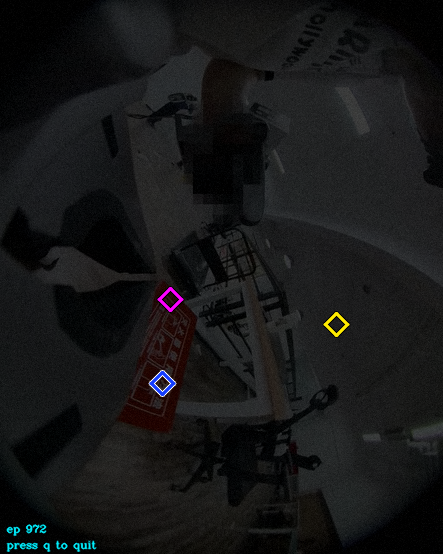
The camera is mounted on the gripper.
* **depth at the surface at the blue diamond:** 225 millimetres.
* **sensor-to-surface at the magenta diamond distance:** 384 millimetres.
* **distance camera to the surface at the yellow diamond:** 3901 millimetres.
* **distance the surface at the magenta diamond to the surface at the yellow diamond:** 6148 millimetres.
